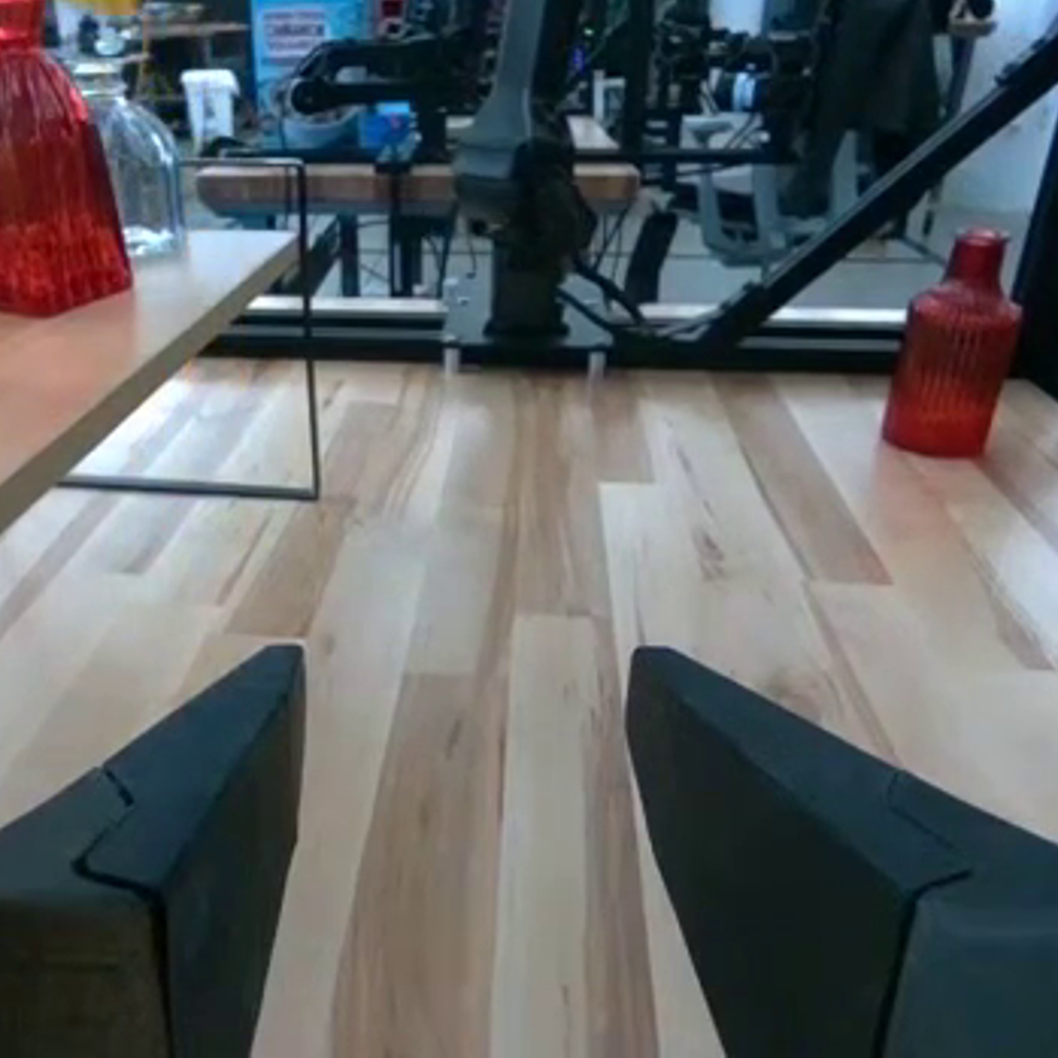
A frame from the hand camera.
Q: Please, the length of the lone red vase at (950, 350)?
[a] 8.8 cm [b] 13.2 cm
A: b
